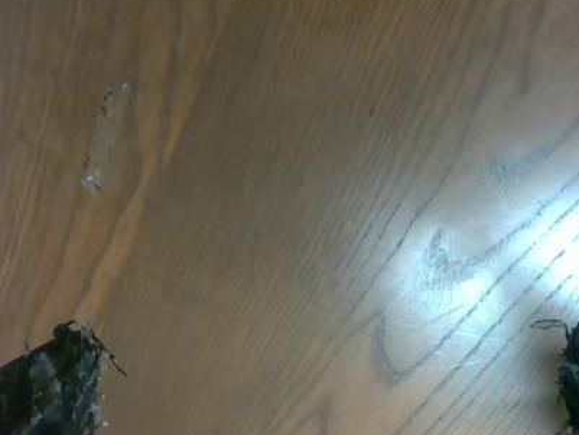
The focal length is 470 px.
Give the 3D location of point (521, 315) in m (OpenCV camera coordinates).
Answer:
(0.161, 0.068, 0.317)

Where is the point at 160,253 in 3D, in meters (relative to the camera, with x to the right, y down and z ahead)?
(-0.091, 0.026, 0.343)

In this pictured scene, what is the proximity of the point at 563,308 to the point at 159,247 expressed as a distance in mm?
285

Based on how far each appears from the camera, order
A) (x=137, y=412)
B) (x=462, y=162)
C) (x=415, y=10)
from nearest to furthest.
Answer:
(x=415, y=10) → (x=462, y=162) → (x=137, y=412)

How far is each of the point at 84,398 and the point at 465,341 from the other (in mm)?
293

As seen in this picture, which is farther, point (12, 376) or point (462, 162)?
point (462, 162)

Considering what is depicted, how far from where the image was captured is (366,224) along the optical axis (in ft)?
1.017

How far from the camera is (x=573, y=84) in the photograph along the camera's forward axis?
0.848 ft

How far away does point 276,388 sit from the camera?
371 mm

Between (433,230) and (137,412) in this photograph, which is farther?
(137,412)

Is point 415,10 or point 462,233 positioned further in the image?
point 462,233

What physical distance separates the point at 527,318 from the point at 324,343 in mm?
145

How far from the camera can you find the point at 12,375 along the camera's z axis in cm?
7.6

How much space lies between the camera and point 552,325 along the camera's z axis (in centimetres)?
31.6

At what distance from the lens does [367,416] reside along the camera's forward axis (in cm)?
36.8

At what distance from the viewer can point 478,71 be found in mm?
265

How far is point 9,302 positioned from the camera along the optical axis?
0.381m

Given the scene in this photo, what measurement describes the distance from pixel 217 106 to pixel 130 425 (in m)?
0.284

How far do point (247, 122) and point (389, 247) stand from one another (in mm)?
125

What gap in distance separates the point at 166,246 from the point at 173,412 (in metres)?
0.151

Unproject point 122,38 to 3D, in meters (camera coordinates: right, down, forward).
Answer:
(-0.103, -0.111, 0.291)

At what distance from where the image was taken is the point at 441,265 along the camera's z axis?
31.2 centimetres

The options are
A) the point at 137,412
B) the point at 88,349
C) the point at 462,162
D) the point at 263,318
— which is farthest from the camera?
the point at 137,412
